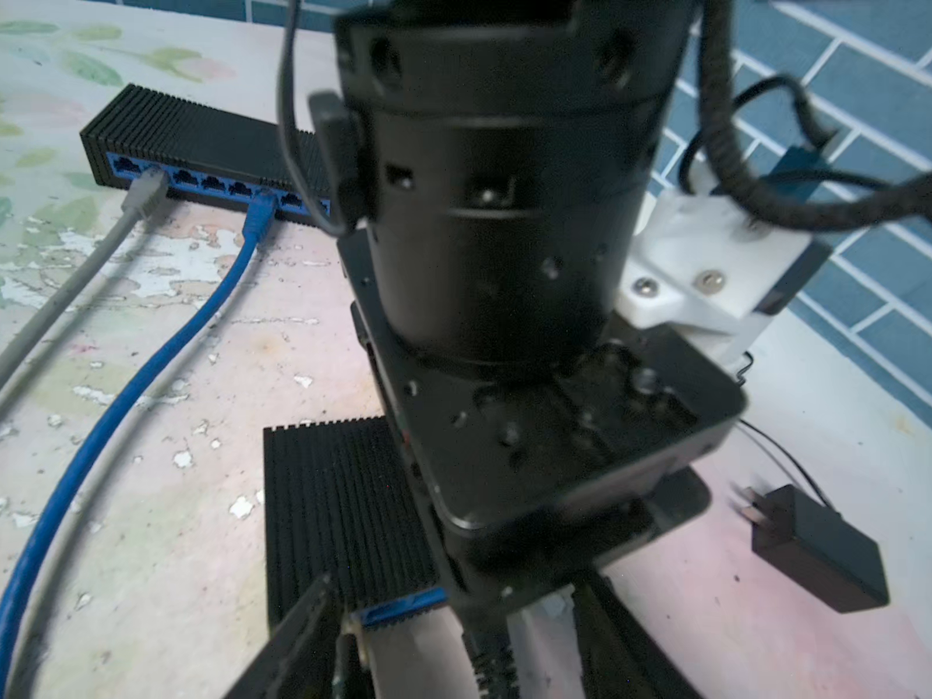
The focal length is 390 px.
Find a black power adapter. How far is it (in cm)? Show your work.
Location: (821, 557)
Opposite edges: (791, 580), (839, 513)
Size in pixels = √((839 − 791)² + (580 − 513)²) = 82 px
Physical size ≈ 4.3 cm
Depth = focal length × physical size ÷ size in pixels = 390 × 4.3 ÷ 82 = 20.5 cm
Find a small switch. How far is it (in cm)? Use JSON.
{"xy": [343, 502], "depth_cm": 13.5}
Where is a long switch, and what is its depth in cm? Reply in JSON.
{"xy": [197, 130], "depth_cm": 24.1}
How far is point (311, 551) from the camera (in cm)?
12.3
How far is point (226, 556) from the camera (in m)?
0.14
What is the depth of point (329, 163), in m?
0.07
